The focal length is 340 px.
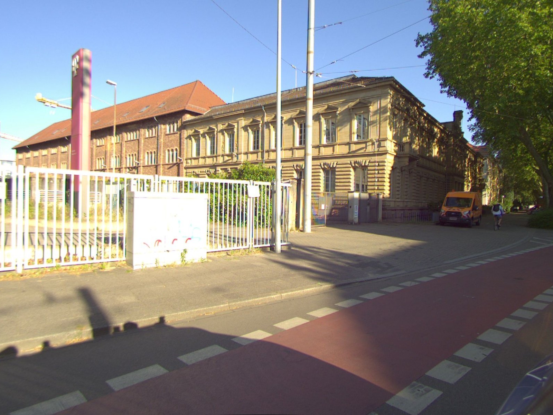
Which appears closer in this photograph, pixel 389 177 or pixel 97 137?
pixel 389 177

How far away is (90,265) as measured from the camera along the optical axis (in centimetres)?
669

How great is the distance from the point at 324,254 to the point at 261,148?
2426 cm

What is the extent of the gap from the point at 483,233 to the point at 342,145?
12559 mm

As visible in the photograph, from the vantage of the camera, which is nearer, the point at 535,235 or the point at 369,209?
the point at 535,235

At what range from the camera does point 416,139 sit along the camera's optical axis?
3155cm

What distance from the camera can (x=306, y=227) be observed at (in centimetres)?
1603

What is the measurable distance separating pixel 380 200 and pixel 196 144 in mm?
23272

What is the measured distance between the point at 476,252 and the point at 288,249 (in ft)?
20.9

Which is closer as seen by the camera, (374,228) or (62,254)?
(62,254)

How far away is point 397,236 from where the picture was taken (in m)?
15.7

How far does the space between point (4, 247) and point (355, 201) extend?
18.6m

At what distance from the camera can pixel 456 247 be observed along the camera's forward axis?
492 inches

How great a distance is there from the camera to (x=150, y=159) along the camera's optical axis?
4487cm

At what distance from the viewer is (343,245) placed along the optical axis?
11.9 meters

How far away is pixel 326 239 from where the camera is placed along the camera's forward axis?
13316mm

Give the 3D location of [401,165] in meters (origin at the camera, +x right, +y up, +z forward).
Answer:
(9.90, 3.27, 27.80)

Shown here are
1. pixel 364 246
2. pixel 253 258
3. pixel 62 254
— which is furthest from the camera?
pixel 364 246

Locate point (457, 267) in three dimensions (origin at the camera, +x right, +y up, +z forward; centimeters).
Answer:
(447, -142, 870)

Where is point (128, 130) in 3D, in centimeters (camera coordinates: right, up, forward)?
(-2099, 1047, 4774)

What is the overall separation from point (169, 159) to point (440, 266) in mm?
38329

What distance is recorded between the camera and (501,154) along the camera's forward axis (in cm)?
6760

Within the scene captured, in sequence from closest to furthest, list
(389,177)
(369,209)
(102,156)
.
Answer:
(369,209), (389,177), (102,156)
